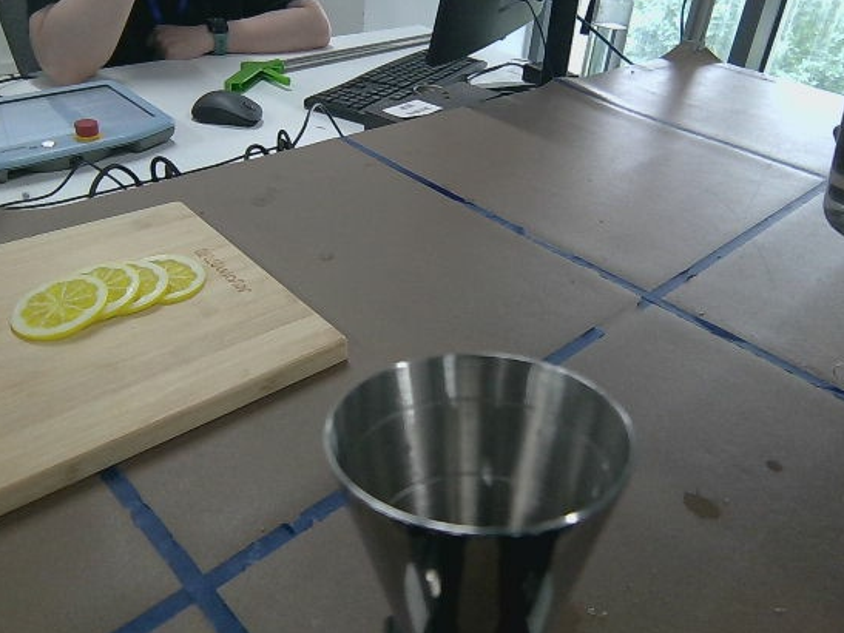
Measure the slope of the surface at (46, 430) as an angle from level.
About 1 degree.
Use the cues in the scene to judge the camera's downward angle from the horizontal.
About 35 degrees.
